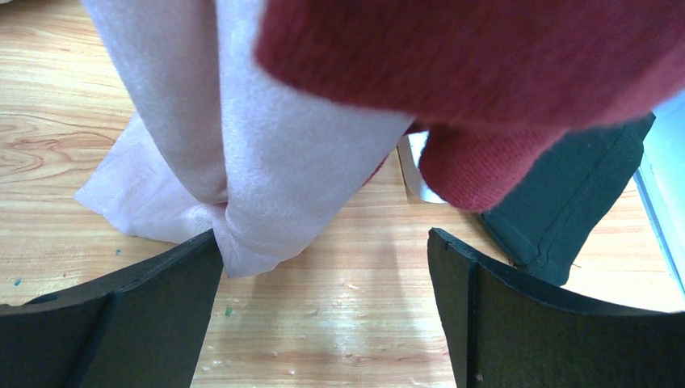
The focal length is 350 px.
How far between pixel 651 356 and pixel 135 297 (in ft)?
0.327

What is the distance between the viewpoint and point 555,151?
0.236 metres

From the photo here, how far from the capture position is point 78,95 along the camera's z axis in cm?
21.2

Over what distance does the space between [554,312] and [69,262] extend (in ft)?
0.696

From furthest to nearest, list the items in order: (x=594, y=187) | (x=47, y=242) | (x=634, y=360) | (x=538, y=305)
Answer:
(x=594, y=187)
(x=47, y=242)
(x=538, y=305)
(x=634, y=360)

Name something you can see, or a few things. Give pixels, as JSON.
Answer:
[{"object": "pink cloth", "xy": [267, 162]}]

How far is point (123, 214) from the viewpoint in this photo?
6.94 inches

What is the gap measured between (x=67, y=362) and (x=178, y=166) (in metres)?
0.047

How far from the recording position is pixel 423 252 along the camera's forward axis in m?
0.203

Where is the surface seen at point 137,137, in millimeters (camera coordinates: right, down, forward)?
(-116, -31, 199)

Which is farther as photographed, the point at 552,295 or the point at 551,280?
the point at 551,280

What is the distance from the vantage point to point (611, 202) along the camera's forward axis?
0.225 meters

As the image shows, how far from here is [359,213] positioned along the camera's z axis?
0.679 ft

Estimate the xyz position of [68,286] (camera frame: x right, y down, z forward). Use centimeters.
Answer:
(-13.6, 4.8, 17.3)

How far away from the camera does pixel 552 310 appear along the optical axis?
0.064 metres

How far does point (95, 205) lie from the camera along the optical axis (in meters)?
0.184

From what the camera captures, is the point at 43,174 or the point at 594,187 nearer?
the point at 43,174

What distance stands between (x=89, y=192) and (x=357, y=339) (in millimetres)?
162
